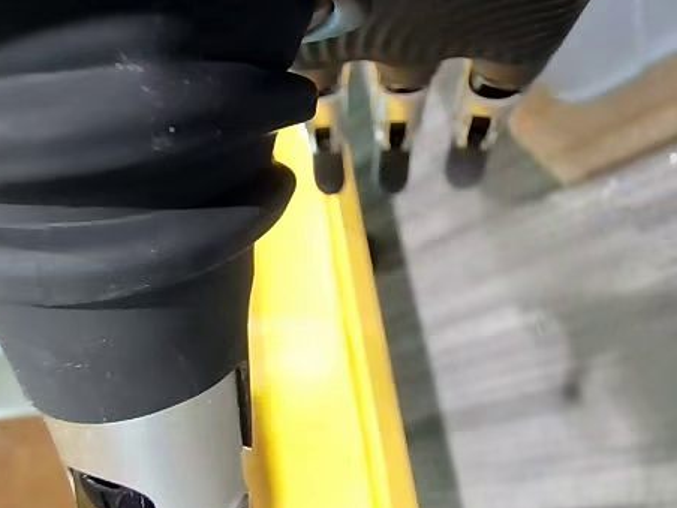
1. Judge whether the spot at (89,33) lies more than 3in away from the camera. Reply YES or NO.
NO.
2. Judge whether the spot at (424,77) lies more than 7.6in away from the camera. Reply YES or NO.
NO.
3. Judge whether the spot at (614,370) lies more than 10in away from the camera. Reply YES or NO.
YES.
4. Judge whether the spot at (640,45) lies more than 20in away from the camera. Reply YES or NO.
NO.
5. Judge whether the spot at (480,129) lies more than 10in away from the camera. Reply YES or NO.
NO.
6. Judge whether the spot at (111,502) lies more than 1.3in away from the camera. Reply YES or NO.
YES.
